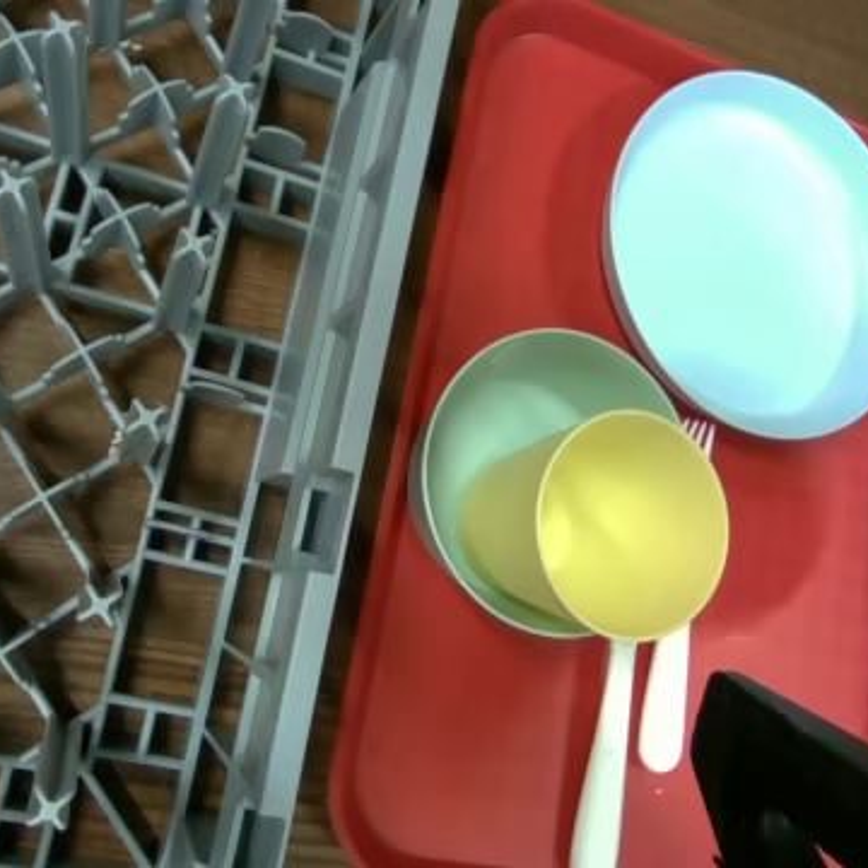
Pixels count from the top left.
- end effector lateral offset to the yellow cup: 0.11 m to the right
- approach-axis distance from the jaw tips to the thin white utensil at column 661, row 734: 0.18 m
- distance, fingertips to the red tray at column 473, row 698: 0.26 m
- lateral and vertical end effector move to the thin white utensil at column 661, row 734: 0.15 m to the right, 0.20 m down
- TCP to the yellow cup along tool axis: 0.20 m
